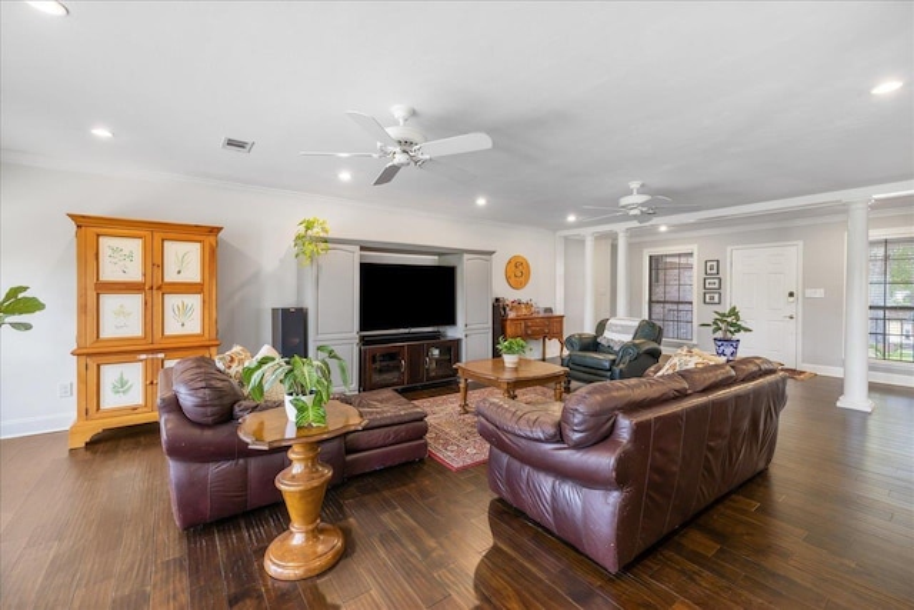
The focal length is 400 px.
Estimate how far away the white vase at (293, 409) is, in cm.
199.1
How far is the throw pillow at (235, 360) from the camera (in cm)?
300.8
